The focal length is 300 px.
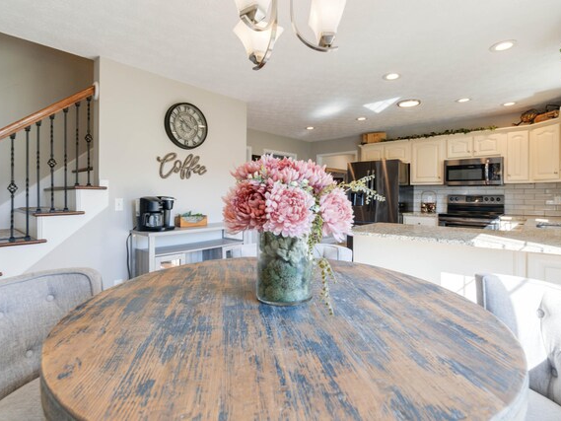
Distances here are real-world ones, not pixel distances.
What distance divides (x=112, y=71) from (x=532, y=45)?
3463mm

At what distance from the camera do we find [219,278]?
3.65 ft

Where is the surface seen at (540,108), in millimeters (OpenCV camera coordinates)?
(3409, -1332, 3971)

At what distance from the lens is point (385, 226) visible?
7.72 feet

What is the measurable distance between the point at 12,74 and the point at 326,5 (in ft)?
12.0

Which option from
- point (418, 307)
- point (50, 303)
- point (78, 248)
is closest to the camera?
point (418, 307)

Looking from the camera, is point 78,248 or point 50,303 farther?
point 78,248

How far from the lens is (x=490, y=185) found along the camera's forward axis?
168 inches

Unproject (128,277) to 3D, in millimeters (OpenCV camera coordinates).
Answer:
(-1404, 618, 2719)

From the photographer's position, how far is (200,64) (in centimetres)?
269

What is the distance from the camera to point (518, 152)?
156 inches

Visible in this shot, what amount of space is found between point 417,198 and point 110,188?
4.58 meters

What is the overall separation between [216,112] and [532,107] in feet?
13.5

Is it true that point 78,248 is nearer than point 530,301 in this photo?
No

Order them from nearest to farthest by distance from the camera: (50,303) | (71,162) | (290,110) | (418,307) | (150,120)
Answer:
1. (418,307)
2. (50,303)
3. (150,120)
4. (71,162)
5. (290,110)

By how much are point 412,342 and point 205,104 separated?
10.6 ft

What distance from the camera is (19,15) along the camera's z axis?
196cm

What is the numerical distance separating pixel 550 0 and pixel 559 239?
4.74 ft

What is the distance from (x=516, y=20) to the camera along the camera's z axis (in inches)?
80.9

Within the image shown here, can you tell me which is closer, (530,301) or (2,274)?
(530,301)

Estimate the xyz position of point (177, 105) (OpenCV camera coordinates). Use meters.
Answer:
(-1.05, -1.08, 3.02)

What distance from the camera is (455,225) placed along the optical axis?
4461 millimetres

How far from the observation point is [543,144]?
12.2 feet
